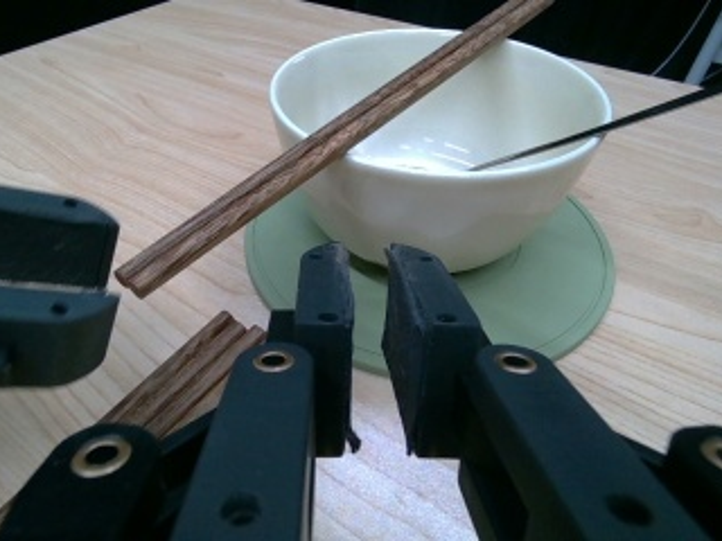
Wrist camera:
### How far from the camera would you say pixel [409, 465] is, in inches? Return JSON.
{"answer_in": 6}

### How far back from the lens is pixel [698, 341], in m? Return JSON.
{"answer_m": 0.19}

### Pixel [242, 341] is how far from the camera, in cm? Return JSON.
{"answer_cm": 17}

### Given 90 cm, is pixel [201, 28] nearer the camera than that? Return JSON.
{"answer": true}

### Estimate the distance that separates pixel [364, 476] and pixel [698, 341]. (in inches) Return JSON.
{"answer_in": 5}

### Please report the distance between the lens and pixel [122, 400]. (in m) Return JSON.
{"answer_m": 0.16}

